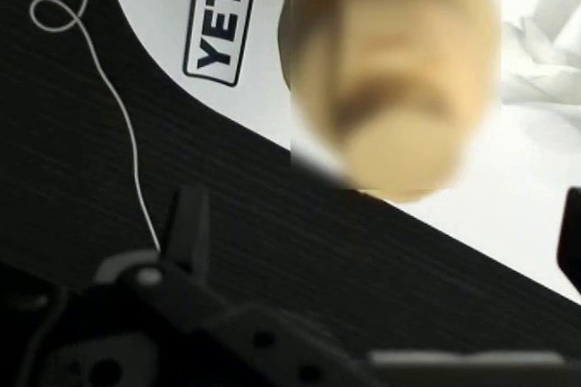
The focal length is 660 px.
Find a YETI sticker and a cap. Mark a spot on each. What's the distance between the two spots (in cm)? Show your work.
YETI sticker: pixel (223, 14), depth ≈ 46.6 cm
Cap: pixel (403, 153), depth ≈ 21.3 cm
Difference in the image plane ≈ 11.7 cm
Depth difference = 46.6 − 21.3 = 25.3 cm
Distance = √(difference in the image plane² + depth difference²) = √(11.7² + 25.3²) = 27.9 cm
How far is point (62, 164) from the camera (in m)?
1.397
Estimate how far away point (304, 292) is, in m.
1.536
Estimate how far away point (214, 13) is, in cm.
46.6
